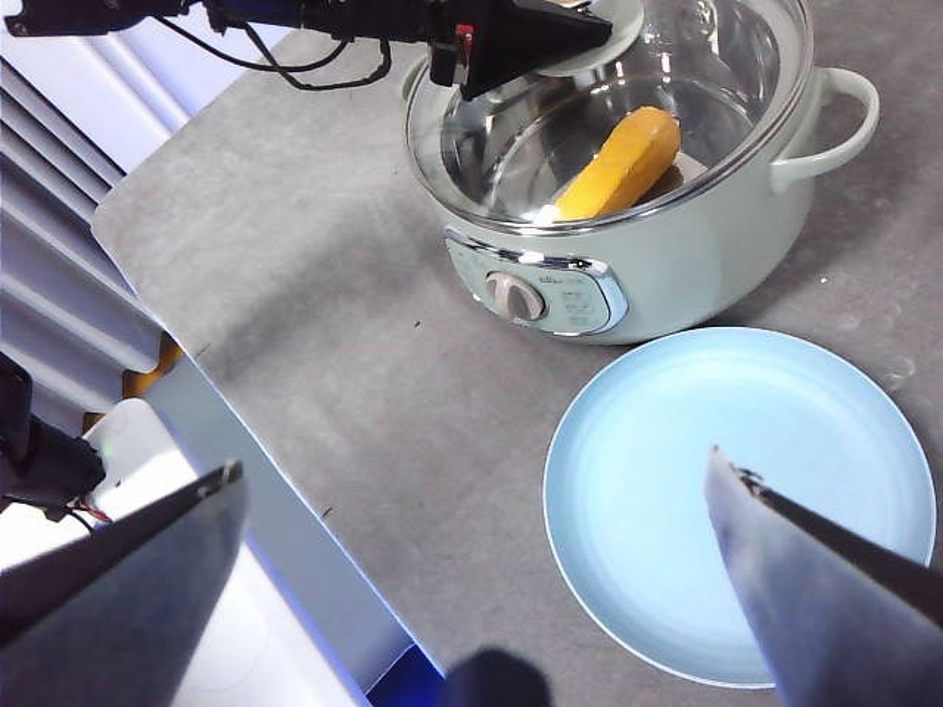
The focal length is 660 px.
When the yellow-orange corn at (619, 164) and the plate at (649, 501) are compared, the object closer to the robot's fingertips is the plate.
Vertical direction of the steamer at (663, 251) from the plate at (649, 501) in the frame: up
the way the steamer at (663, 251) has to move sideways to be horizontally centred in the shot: left.
